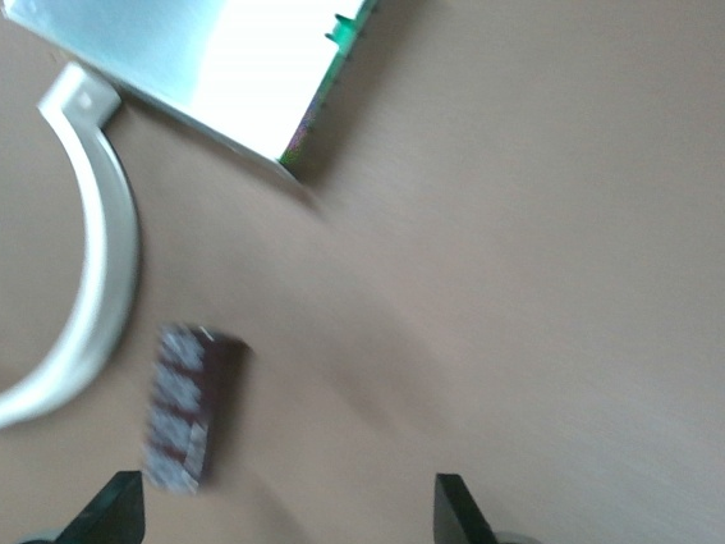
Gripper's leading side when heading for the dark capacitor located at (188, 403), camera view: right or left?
left
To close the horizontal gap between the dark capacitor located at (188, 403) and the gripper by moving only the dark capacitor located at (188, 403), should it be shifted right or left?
right
